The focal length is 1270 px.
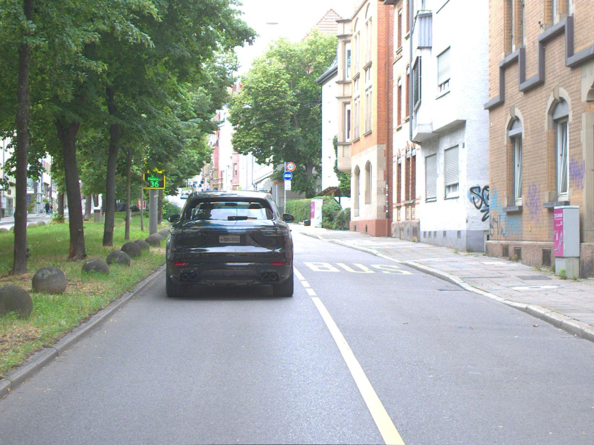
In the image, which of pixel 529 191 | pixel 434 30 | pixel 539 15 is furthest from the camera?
pixel 434 30

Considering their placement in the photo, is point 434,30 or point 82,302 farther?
point 434,30

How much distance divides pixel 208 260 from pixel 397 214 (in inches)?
1519

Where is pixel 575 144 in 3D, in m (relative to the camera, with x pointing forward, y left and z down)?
(27.14, -5.92, -1.66)

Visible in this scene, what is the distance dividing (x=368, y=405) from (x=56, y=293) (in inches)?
358

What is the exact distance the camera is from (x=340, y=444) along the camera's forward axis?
26.4 ft

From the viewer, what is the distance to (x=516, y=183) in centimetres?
3170

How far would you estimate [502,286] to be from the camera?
23.7 metres

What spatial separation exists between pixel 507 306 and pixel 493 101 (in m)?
17.9

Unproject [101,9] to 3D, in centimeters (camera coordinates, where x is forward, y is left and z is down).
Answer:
(2347, 361, -391)

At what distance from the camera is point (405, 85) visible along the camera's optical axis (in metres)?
56.8

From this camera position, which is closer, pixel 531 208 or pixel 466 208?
pixel 531 208

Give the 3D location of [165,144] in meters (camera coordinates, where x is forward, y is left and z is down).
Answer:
(42.53, 4.41, -2.59)

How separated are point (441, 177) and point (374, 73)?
19.0 meters

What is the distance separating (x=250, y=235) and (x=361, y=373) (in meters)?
7.53

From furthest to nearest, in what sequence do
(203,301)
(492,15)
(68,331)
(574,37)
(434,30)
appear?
(434,30), (492,15), (574,37), (203,301), (68,331)

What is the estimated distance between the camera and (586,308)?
712 inches

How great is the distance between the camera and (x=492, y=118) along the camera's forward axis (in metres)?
36.7

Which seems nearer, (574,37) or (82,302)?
(82,302)

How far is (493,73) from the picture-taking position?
120 ft

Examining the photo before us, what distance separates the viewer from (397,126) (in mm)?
56722

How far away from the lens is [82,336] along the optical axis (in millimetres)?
13489

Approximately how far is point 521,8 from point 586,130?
749 centimetres
